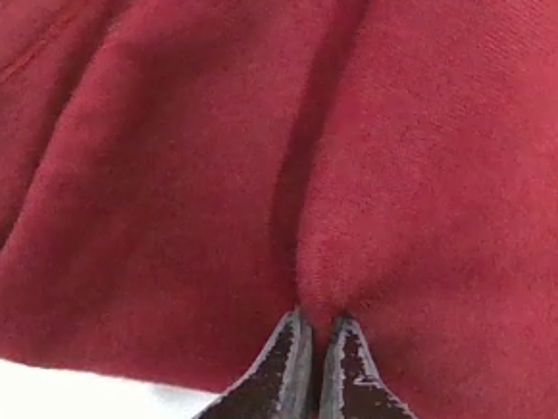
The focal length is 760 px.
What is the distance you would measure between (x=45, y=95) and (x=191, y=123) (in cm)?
2.6

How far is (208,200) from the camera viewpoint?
0.144m

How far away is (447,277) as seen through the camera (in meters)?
0.141

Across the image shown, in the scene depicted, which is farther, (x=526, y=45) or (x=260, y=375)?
(x=526, y=45)

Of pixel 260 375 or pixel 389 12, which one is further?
pixel 389 12

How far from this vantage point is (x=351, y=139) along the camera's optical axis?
0.139m

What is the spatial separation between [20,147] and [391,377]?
8.1 cm

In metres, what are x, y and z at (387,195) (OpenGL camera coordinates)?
(0.020, 0.003, -0.138)

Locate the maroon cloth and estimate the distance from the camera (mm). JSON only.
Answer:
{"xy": [553, 106], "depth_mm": 139}

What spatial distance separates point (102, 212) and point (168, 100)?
0.024 meters

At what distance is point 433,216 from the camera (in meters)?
0.139

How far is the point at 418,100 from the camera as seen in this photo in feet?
0.455

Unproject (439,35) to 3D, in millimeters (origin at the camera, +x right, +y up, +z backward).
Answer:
(30, 32, -138)

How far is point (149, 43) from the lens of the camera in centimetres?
13.7

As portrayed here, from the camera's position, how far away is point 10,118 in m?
0.140

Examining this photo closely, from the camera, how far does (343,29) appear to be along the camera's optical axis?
0.464 ft
